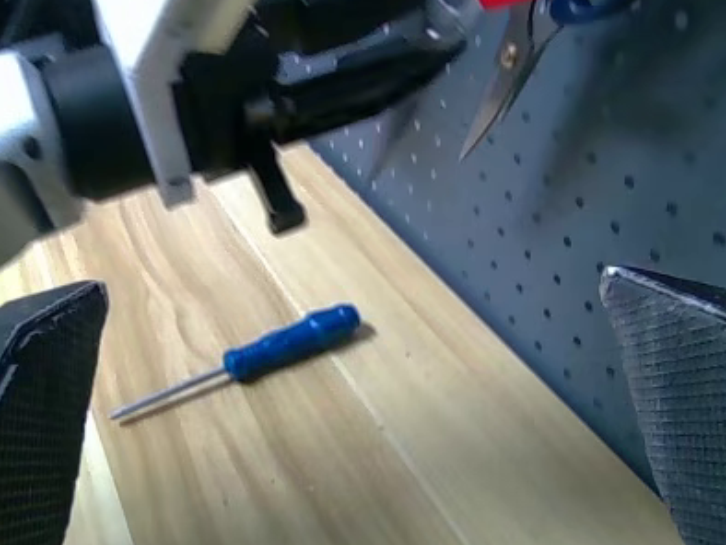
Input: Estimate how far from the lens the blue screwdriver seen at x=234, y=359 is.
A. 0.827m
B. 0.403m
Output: B. 0.403m
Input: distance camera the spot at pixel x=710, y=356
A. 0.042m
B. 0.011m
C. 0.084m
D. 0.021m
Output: C. 0.084m
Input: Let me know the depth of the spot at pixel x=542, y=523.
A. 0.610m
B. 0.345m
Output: B. 0.345m
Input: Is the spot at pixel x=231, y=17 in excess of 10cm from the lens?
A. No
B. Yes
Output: B. Yes
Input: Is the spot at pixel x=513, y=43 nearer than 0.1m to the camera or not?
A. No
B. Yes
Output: A. No
